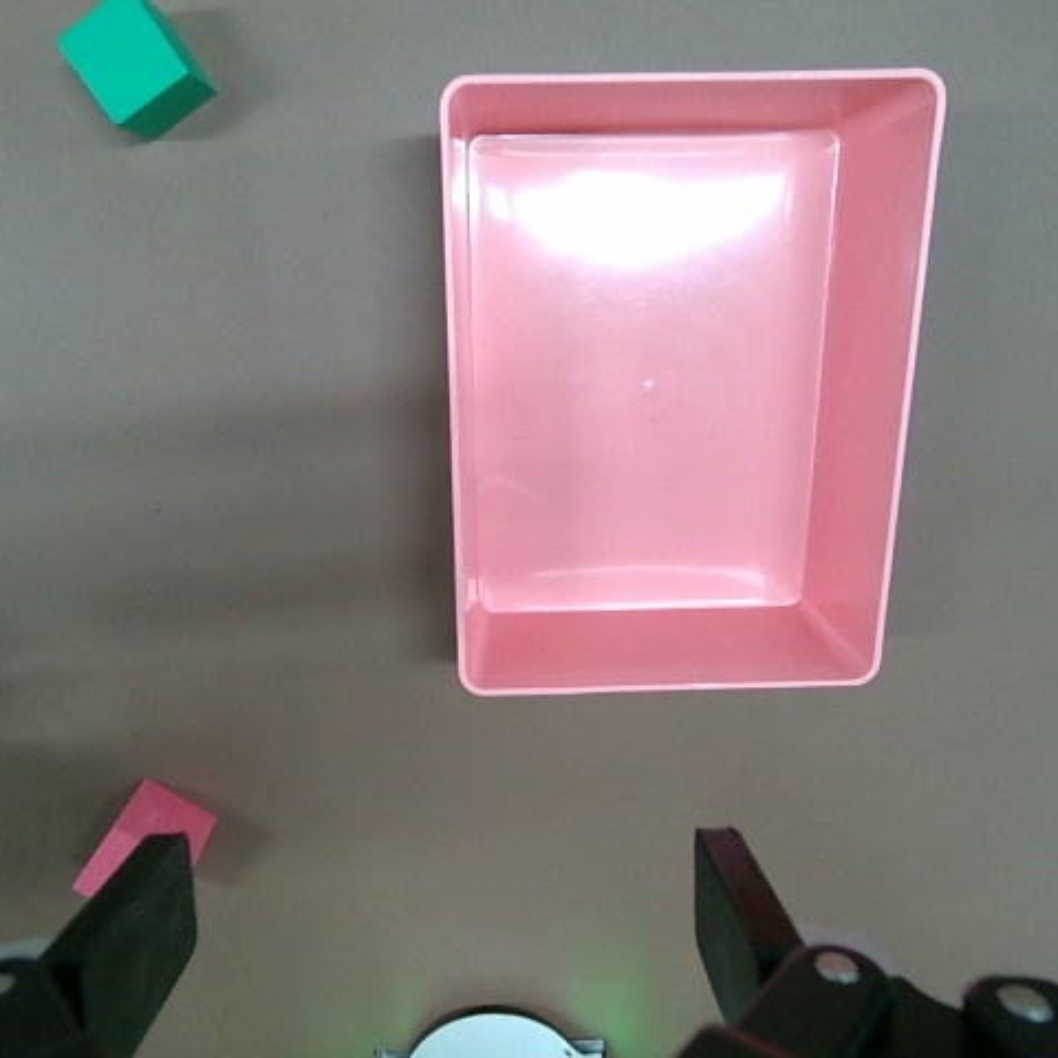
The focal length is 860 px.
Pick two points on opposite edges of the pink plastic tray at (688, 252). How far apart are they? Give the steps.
Real size ≈ 32.4 cm
Edges: (691, 76), (701, 687)
Size in the image = √((701 − 691)² + (687 − 76)²) = 611 px
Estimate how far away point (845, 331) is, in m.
0.503
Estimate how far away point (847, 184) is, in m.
0.492
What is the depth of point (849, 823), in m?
0.638
